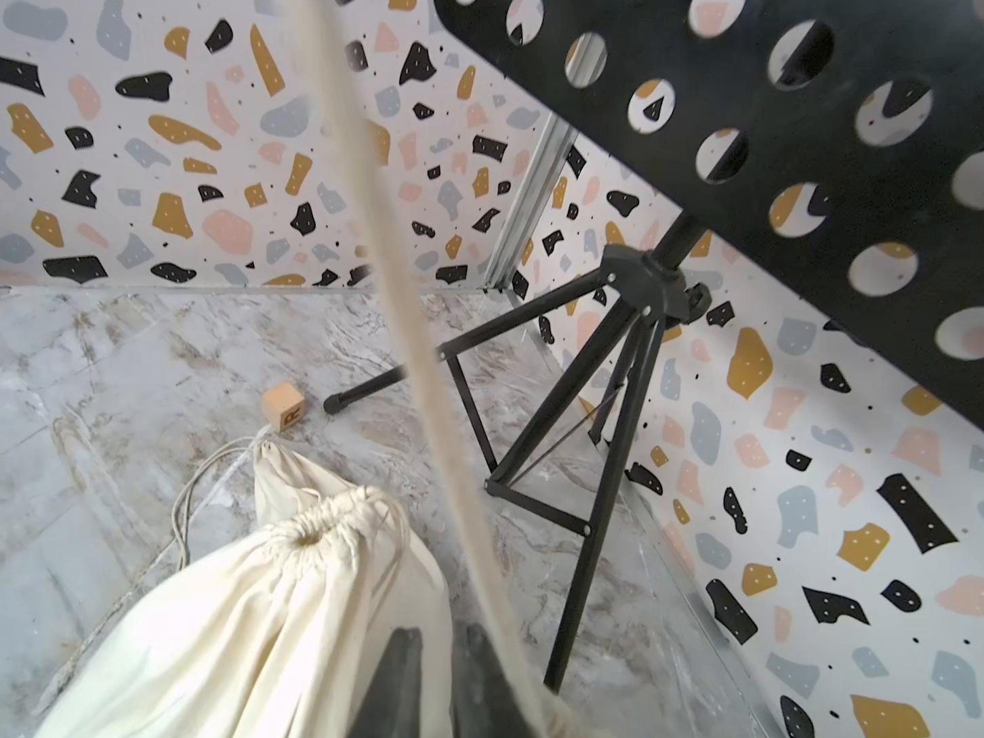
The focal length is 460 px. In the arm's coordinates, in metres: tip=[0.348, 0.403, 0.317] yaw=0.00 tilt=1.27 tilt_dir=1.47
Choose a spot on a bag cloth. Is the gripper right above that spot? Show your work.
Bag cloth: pixel (213, 703)
Going straight down, the gripper lands: below the picture
Offset right in the picture ≈ -0.050 m
Offset up in the picture ≈ 0.003 m
Picture right, in the arm's axes = (cos(yaw), sin(yaw)) = (cos(0.00), sin(0.00)) = (1.000, 0.000)
Picture up, in the arm's axes = (-sin(yaw), cos(yaw)) = (0.000, 1.000)
Move = offset right · picture right + offset up · picture up = -0.050 · (1.000, 0.000) + 0.003 · (0.000, 1.000) = (-0.050, 0.003) m
New position = tip + move = (0.348, 0.403) + (-0.050, 0.003) = (0.298, 0.406) m
Length of the move = √((-0.050)² + 0.003²) = 0.050 m
Lined up (within 0.02 m)? 0.050 ≥ 0.02, so no
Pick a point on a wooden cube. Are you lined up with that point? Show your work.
Wooden cube: pixel (284, 401)
Going straight down, the gripper lands: below the picture
Offset right in the picture ≈ -0.083 m
Offset up in the picture ≈ 0.271 m
Picture right, in the arm's axes = (cos(yaw), sin(yaw)) = (cos(0.00), sin(0.00)) = (1.000, 0.000)
Picture up, in the arm's axes = (-sin(yaw), cos(yaw)) = (0.000, 1.000)
Move = offset right · picture right + offset up · picture up = -0.083 · (1.000, 0.000) + 0.271 · (0.000, 1.000) = (-0.083, 0.271) m
New position = tip + move = (0.348, 0.403) + (-0.083, 0.271) = (0.265, 0.674) m
Length of the move = √((-0.083)² + 0.271²) = 0.283 m
Lined up (within 0.02 m)? 0.283 ≥ 0.02, so no
